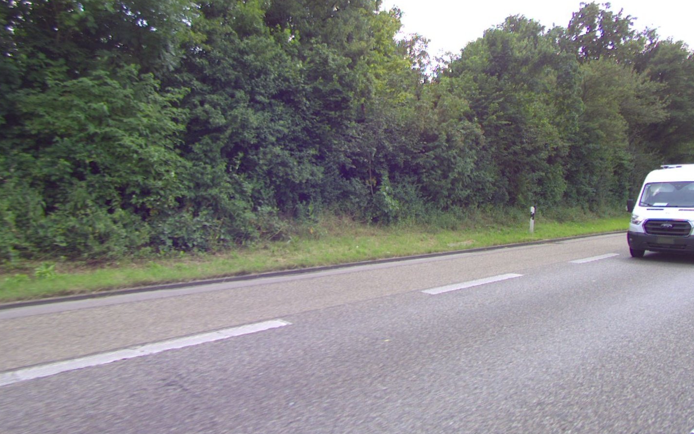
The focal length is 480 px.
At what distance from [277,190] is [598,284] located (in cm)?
898

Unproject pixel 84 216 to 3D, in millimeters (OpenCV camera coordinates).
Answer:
(-5184, -17, 9245)

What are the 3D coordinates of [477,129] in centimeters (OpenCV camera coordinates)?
(519, -338, 1945)

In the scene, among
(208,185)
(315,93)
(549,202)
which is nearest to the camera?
(208,185)

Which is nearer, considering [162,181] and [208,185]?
[162,181]

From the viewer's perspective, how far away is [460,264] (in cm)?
1125

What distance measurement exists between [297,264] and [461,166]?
441 inches

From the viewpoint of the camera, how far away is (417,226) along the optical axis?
1701 centimetres

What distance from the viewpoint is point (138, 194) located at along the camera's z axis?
10.8 meters

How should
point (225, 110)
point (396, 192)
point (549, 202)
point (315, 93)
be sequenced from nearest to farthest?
point (225, 110)
point (315, 93)
point (396, 192)
point (549, 202)

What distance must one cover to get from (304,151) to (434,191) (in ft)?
22.6

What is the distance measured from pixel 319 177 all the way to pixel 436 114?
626cm

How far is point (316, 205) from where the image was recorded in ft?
48.8

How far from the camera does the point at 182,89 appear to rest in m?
13.5

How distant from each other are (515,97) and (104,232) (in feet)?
63.4

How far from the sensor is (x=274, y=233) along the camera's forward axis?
1262cm

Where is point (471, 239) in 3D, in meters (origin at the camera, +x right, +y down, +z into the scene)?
(4.04, 0.71, 16.01)

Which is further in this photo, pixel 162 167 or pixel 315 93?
pixel 315 93

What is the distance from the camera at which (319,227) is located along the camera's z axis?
13.7 metres

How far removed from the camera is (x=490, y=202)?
2178 centimetres

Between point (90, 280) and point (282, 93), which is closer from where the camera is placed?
point (90, 280)

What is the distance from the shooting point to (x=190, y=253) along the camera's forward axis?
1029 cm

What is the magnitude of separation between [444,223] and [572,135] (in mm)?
12707
